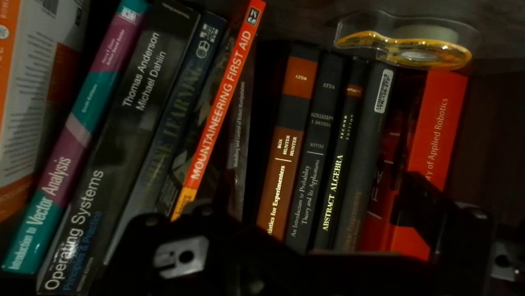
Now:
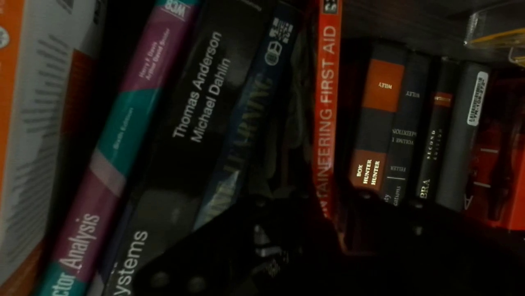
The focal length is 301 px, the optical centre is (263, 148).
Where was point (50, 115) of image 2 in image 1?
[38, 85]
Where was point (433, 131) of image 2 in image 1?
[345, 116]
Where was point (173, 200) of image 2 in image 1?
[123, 151]
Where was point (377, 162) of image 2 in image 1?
[295, 137]
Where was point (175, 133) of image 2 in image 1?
[124, 102]
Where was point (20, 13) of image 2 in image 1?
[16, 18]
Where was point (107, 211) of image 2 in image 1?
[77, 157]
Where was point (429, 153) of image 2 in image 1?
[342, 134]
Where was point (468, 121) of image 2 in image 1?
[375, 109]
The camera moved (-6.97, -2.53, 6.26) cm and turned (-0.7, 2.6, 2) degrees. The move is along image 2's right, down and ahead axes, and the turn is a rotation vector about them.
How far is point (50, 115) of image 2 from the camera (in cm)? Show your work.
Same point in image 1: (38, 85)
Lens distortion: small
Corrected for the turn = (38, 85) rotated by (0.7, -2.6, -2) degrees = (13, 87)
Shift in x = 13 - 50 = -37 px
Pixels from centre = 13 - 263 = -250 px
Depth = (focal length * move right - pixels from centre * move ahead) / shift = (301 * (-6.97) - (-250) * 6.26) / (-37) = (-2097.97 - (-1565)) / (-37) = -532.97 / (-37) = 14.4 cm
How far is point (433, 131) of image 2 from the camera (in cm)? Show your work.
Same point in image 1: (345, 116)
Lens distortion: small
Corrected for the turn = (345, 116) rotated by (0.7, -2.6, -2) degrees = (329, 110)
Shift in x = 329 - 433 = -104 px
Pixels from centre = 329 - 263 = 66 px
Depth = (focal length * move right - pixels from centre * move ahead) / shift = (301 * (-6.97) - 66 * 6.26) / (-104) = (-2097.97 - 413.16) / (-104) = -2511.13 / (-104) = 24.1 cm
